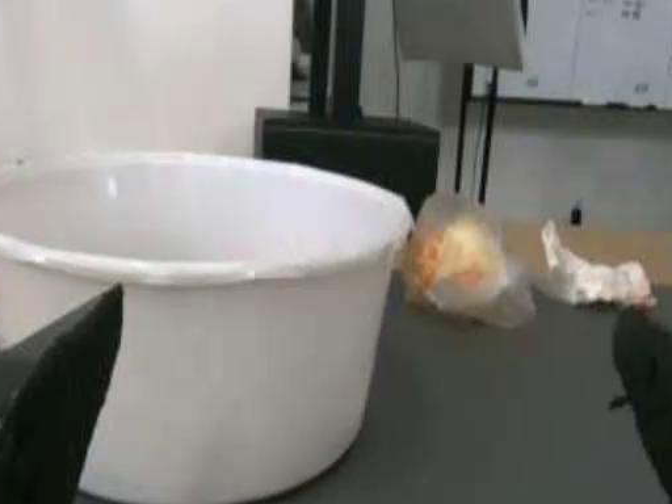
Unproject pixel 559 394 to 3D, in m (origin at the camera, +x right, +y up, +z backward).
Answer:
(0.143, -0.069, -0.409)

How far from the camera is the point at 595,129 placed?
3258 millimetres

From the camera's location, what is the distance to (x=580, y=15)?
116.75 inches

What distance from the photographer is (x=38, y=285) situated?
9.38 inches

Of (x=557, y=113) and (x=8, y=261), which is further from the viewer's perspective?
(x=557, y=113)

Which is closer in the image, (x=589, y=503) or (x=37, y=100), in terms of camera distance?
(x=589, y=503)

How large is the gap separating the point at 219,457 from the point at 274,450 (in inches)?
0.97

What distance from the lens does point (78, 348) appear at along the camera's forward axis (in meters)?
0.105

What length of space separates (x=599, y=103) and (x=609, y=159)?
1.157 feet

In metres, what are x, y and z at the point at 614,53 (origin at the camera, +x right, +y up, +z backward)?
(1.270, 0.674, -3.008)

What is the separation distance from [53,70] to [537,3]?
2553mm

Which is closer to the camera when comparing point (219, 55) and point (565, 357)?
point (565, 357)

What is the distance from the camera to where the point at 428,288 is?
504 mm

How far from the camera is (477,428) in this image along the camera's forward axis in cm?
36.3

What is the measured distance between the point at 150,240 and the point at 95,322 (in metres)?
0.314

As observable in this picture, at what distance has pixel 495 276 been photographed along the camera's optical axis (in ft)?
1.628

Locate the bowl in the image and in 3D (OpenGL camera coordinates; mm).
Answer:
(193, 311), at (-53, -17, -235)

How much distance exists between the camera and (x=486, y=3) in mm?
1869
